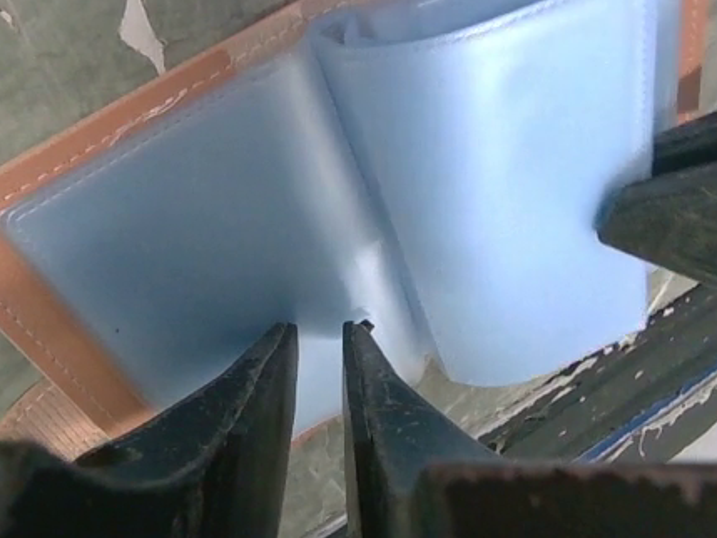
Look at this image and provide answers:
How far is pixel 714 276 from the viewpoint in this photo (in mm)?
123

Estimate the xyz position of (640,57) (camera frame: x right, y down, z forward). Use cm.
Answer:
(4.7, -3.6, 11.0)

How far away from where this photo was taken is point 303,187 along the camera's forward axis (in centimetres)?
13.0

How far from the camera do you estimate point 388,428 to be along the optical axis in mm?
86

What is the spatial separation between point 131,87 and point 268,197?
0.107 ft

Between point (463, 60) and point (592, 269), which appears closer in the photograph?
point (463, 60)

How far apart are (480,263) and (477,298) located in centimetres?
1.1

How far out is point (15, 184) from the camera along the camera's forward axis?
106 millimetres

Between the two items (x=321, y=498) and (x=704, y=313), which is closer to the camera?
(x=321, y=498)

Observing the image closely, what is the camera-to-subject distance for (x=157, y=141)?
0.114 metres

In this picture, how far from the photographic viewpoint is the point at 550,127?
114mm

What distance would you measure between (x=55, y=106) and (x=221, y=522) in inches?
2.97

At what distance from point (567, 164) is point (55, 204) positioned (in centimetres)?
9.1

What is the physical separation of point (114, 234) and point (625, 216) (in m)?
0.095

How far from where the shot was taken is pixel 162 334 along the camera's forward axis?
0.436ft

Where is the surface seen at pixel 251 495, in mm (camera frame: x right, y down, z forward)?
(-13, 28, 81)

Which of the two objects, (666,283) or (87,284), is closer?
(87,284)

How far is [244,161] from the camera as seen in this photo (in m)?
0.122

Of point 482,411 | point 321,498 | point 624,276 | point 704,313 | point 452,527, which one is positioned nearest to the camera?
point 452,527

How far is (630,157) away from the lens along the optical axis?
12.4 cm

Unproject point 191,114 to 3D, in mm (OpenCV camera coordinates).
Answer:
(-29, -27, 114)

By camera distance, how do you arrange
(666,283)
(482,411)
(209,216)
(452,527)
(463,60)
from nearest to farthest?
(452,527) < (463,60) < (209,216) < (482,411) < (666,283)
